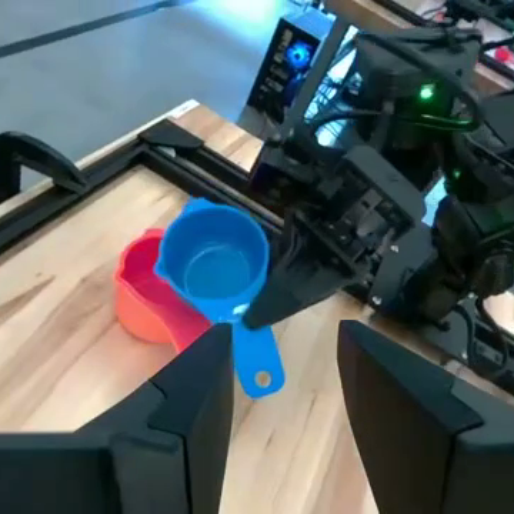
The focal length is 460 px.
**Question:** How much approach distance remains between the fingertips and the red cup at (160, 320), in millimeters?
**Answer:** about 220 mm

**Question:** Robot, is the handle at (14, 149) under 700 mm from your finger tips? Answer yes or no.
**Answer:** yes

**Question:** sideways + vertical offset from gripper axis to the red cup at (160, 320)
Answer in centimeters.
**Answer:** left by 7.3 cm and down by 10.7 cm

